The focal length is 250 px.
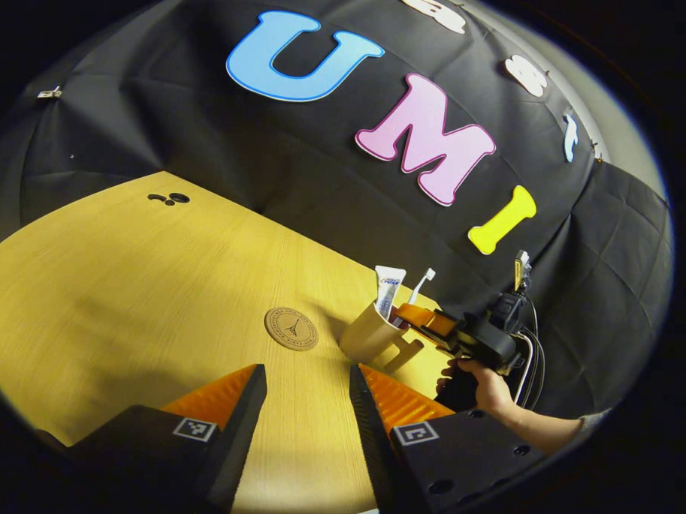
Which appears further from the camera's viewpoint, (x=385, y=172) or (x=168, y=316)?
(x=385, y=172)

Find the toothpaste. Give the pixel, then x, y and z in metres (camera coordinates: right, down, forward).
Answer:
(389, 290), at (0.072, 0.057, 0.361)

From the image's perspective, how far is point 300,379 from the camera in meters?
0.258

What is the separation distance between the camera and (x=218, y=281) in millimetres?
321

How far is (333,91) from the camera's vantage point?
0.433m

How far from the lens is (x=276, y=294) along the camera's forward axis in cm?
38.1

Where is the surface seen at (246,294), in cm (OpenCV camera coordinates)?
(-14.4, 6.4, 33.7)

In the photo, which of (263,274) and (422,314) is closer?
(422,314)

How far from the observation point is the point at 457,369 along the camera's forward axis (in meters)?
0.242

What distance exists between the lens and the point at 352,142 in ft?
1.710

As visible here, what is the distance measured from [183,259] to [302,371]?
0.255m

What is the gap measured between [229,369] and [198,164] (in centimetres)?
56.8

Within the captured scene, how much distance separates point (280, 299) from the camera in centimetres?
37.7

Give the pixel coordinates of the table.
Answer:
(134, 287)

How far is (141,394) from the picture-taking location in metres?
0.119

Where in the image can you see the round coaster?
(290, 329)

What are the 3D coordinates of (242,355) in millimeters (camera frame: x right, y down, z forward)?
(-114, 130, 239)

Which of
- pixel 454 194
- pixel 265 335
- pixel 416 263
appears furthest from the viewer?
pixel 416 263

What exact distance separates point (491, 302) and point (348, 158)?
0.900m

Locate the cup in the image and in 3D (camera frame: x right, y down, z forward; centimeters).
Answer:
(368,335), at (3.9, 12.9, 33.2)

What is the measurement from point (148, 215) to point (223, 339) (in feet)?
1.001

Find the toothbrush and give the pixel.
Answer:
[427, 276]
